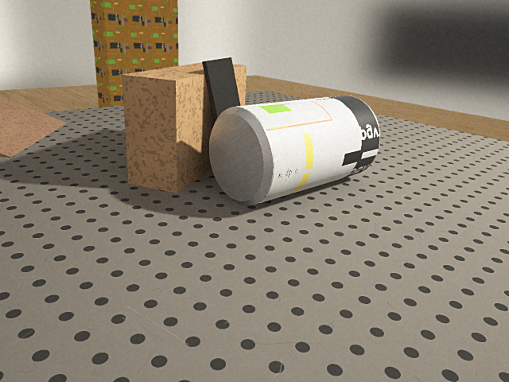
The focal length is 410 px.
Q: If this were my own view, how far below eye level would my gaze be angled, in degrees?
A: 22
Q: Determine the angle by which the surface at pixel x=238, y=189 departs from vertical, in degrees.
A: 0
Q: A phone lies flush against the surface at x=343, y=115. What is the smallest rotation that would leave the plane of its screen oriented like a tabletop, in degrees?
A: 41
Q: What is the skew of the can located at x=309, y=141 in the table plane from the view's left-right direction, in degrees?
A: 41
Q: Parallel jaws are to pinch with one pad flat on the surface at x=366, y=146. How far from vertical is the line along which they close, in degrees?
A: 87
